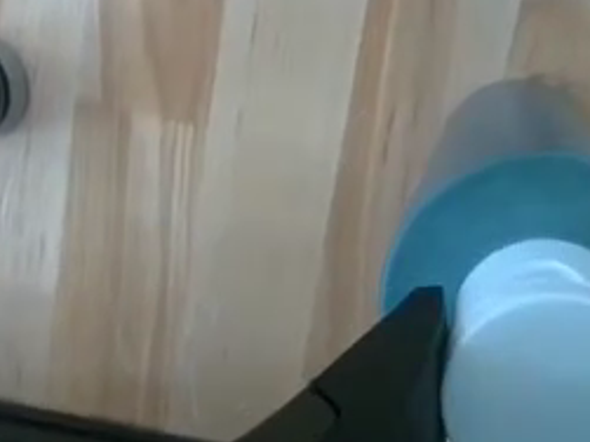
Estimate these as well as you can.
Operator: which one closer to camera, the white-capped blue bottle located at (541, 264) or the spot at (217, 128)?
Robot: the white-capped blue bottle located at (541, 264)
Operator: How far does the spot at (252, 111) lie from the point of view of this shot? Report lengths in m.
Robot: 0.252 m
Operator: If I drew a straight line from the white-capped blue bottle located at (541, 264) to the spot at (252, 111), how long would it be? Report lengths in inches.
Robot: 6.7 in
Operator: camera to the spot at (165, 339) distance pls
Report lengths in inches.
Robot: 11.1 in
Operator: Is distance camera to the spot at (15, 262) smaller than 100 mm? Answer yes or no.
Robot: no
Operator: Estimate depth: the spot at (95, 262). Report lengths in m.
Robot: 0.281 m
